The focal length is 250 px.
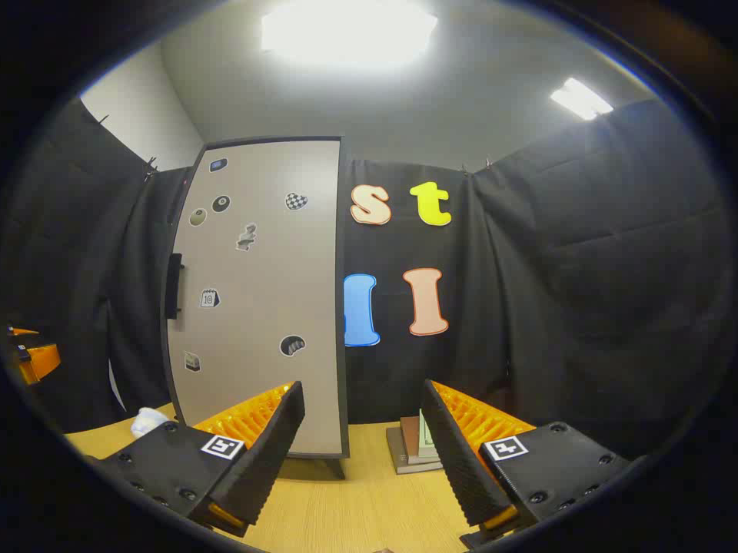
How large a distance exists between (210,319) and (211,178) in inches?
14.34

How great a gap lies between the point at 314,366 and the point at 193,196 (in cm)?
49.8

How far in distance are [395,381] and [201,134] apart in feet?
9.837

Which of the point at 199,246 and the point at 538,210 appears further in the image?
the point at 538,210

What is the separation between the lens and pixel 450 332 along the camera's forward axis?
0.920 metres

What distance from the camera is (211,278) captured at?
0.401m

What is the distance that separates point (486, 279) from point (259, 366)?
2.706 feet

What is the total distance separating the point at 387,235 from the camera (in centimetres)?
102.4

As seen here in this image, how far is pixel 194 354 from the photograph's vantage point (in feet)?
1.180

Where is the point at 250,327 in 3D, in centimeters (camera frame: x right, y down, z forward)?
(-21.0, 10.2, 39.2)

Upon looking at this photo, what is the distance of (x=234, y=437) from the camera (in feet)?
0.226

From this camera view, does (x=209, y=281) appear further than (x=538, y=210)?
No

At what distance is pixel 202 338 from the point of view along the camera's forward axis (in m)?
0.371

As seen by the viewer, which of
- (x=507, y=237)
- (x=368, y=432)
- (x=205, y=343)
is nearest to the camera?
(x=205, y=343)

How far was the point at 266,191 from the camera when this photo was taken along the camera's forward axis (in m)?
0.454

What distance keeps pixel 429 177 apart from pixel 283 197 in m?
0.870

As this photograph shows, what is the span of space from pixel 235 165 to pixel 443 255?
0.858m

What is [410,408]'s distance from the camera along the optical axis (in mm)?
905

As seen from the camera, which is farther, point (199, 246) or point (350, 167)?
point (350, 167)

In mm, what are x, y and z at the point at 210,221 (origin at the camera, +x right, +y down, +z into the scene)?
(-331, -133, 424)

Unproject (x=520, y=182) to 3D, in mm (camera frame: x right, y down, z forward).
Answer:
(642, -455, 819)

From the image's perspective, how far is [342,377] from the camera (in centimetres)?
38.5

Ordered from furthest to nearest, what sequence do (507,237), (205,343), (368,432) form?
(507,237), (368,432), (205,343)
